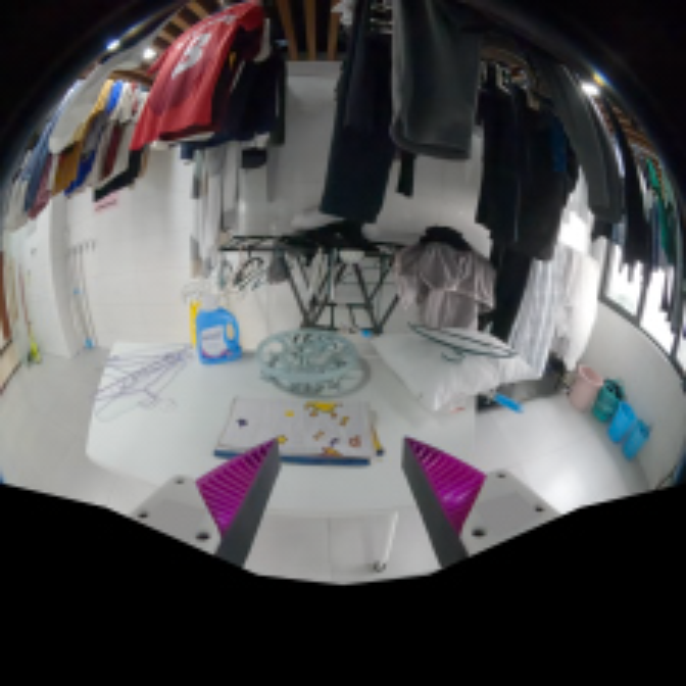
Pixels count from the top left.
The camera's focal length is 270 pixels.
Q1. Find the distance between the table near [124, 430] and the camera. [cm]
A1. 49

